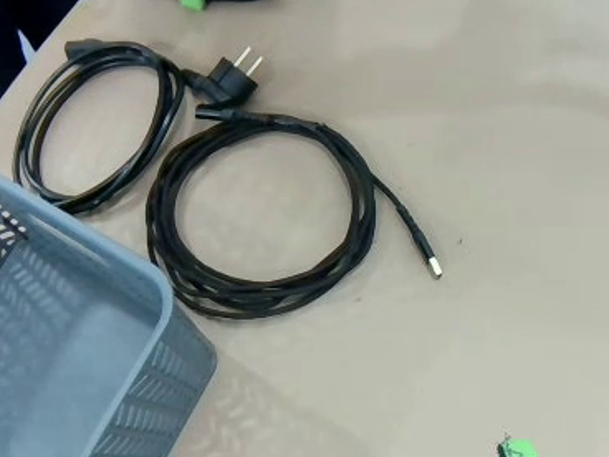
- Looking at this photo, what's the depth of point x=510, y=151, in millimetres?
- 436 mm
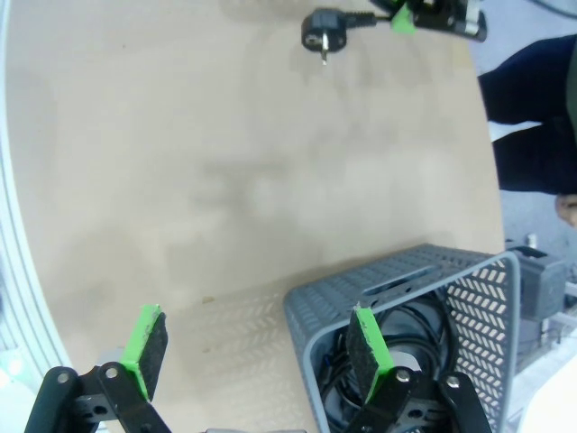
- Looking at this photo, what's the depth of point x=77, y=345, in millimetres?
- 302 mm
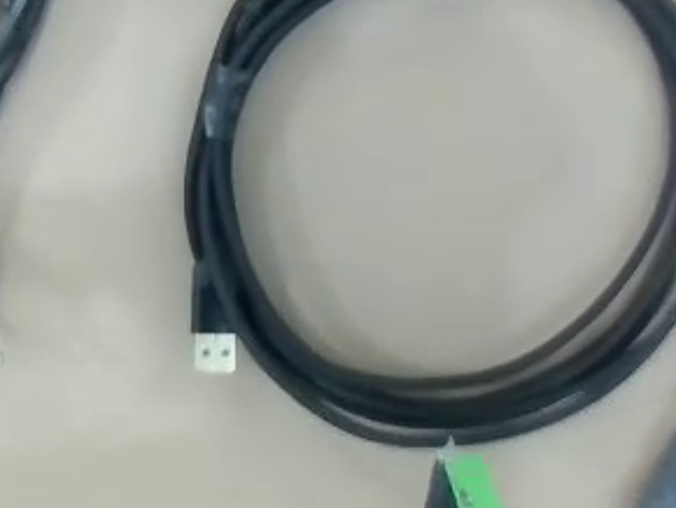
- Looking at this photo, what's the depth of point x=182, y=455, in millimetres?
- 274 mm
